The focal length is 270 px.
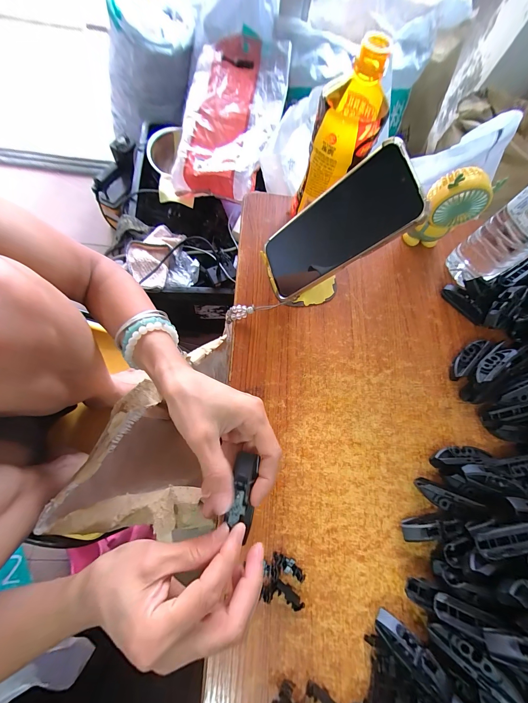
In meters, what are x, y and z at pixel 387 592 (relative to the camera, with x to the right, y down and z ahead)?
(0.124, 0.242, 0.273)

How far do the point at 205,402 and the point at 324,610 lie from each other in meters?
0.242

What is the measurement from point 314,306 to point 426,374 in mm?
170

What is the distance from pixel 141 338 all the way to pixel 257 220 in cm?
25.2

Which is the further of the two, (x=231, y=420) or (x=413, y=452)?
(x=413, y=452)

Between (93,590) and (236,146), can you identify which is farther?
(236,146)

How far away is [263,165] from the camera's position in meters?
0.456

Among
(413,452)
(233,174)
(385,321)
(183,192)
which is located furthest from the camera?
(183,192)

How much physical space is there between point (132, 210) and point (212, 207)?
0.221 m

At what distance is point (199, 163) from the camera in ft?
2.264

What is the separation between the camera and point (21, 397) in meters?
0.228

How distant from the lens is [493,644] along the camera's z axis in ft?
0.745

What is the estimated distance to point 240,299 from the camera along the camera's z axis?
13.76 inches

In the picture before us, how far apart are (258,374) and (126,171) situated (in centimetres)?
105.1

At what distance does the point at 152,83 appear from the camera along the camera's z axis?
0.894 meters

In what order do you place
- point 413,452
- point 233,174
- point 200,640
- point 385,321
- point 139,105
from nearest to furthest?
point 200,640, point 413,452, point 385,321, point 233,174, point 139,105

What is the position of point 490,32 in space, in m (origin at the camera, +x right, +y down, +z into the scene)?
(0.891, -1.257, 1.071)

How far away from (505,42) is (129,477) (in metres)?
1.922

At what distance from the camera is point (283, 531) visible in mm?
279

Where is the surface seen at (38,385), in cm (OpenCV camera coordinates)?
(-19.3, 2.9, 23.3)

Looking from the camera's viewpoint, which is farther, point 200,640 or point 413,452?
point 413,452

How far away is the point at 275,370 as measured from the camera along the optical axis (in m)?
0.331

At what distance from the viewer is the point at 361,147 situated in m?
0.283
